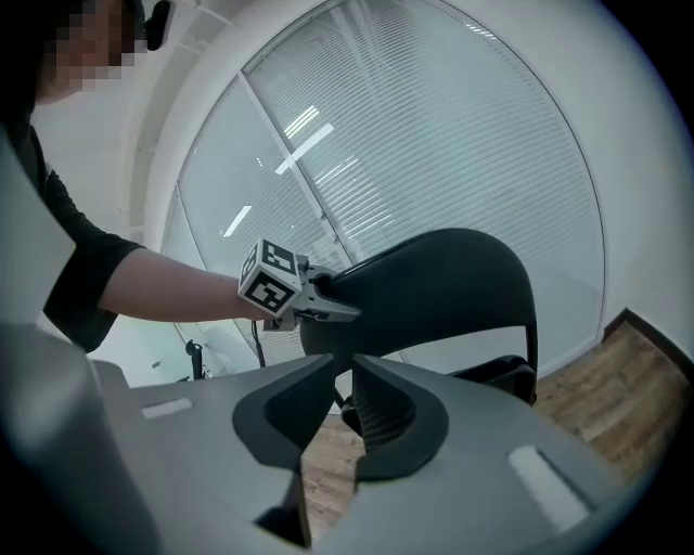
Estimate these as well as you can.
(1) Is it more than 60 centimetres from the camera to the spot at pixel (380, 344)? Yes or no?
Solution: No.
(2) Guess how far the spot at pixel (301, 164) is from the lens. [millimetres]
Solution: 629 millimetres.
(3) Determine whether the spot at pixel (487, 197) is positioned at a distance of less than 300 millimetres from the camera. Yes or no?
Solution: No.
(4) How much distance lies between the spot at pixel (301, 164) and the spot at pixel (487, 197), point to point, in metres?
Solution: 0.751 metres.
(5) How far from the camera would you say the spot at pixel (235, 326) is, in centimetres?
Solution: 120.8 centimetres.
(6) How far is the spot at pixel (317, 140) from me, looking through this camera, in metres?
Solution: 0.577 metres.
